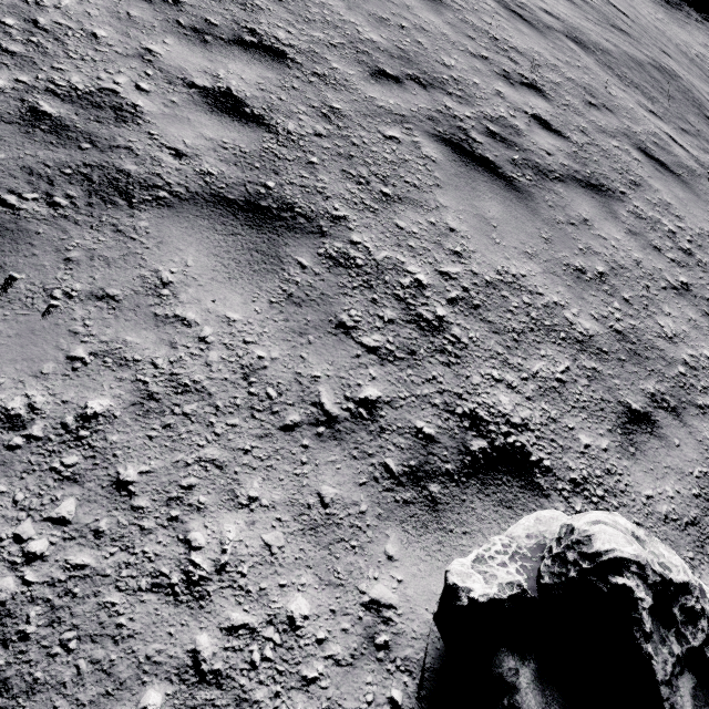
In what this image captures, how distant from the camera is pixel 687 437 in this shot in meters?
2.69

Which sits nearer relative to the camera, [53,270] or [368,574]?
[368,574]

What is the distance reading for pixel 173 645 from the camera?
51.3 inches

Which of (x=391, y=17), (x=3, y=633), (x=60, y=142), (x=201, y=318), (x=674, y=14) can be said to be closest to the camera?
(x=3, y=633)

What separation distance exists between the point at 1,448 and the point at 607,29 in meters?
15.0

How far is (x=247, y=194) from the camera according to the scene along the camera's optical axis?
2.45 m

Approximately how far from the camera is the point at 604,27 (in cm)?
971

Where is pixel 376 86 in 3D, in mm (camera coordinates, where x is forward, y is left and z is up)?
(3691, -225, 2786)

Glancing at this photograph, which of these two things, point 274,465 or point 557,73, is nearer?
point 274,465

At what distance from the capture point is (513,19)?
6.53 m

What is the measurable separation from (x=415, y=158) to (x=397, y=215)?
34.5 inches

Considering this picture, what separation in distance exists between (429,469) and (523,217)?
275 cm

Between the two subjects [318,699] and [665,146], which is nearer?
[318,699]

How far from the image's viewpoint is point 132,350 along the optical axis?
5.71 ft

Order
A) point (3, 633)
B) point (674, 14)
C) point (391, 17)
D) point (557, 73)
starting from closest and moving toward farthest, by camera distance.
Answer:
point (3, 633) < point (391, 17) < point (557, 73) < point (674, 14)

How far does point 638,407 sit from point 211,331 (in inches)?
121

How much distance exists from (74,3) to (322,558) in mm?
4384

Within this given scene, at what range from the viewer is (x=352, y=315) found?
2.26 meters

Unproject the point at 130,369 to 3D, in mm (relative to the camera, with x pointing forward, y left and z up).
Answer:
(1697, 1074, -72)

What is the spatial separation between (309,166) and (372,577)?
2784 millimetres

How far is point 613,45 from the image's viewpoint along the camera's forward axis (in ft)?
28.2

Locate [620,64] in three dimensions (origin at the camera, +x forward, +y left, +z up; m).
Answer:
(8.10, -6.09, 6.62)

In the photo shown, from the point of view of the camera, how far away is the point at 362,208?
2.75 meters
